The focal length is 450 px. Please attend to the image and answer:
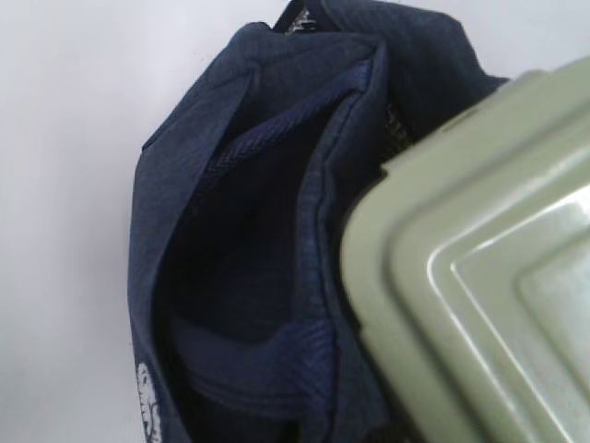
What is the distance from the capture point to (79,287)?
311 millimetres

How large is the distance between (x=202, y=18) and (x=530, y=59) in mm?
267

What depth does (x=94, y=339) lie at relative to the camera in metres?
0.306

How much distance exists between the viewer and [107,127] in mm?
335

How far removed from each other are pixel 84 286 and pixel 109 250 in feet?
0.094

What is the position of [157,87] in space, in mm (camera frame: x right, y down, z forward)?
(-105, -91, 341)

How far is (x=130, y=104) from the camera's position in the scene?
33.8cm

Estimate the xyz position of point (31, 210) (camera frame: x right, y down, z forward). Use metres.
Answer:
(-0.186, 0.002, 0.319)

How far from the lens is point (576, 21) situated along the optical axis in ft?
1.270

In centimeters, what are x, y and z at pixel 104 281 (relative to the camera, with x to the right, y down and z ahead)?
(-13.3, 5.0, 31.4)

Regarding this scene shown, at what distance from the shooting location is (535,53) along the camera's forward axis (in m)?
0.377

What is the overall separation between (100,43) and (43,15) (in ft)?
0.153

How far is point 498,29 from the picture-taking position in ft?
1.242

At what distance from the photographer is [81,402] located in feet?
0.972

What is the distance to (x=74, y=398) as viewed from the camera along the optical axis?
29.6 centimetres

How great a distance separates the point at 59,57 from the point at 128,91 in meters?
0.054

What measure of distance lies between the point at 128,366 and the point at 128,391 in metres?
0.016
